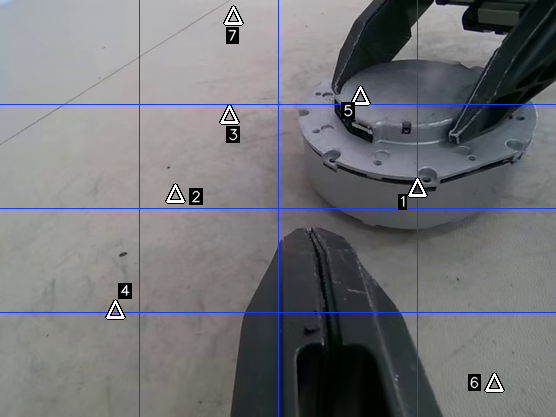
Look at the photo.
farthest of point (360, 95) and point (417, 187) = point (360, 95)
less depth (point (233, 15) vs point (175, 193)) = point (175, 193)
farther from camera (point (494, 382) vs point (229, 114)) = point (229, 114)
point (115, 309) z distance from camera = 12.7 cm
